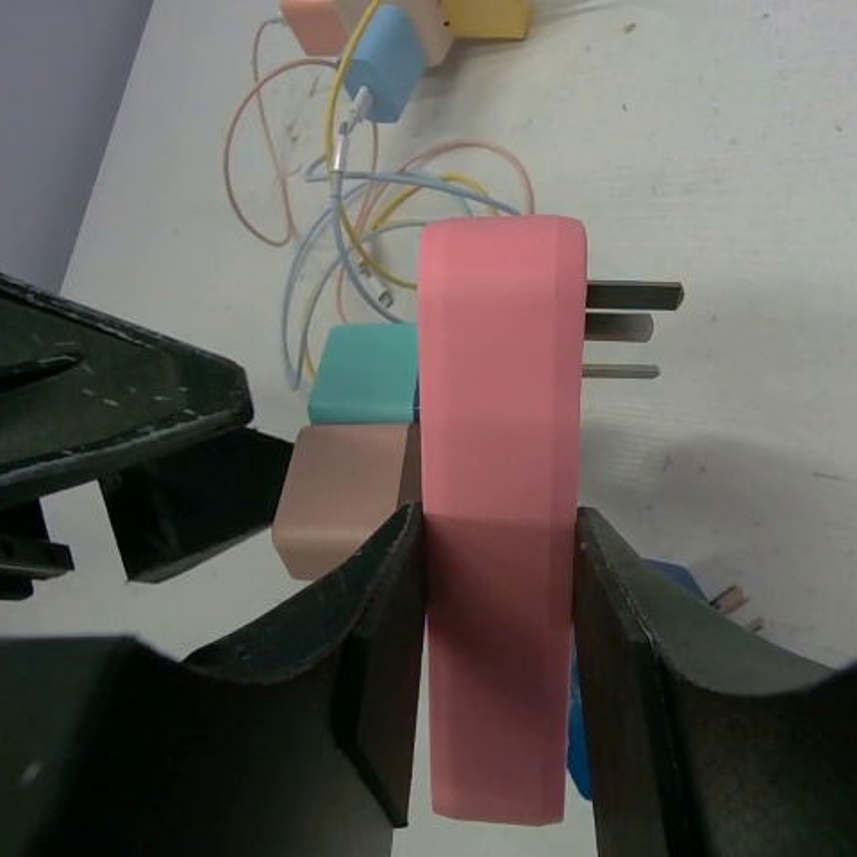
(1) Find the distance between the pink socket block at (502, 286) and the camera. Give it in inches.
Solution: Relative to the camera, the pink socket block at (502, 286) sits at a depth of 4.7 inches.
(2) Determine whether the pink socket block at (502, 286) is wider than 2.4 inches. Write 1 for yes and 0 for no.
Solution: 0
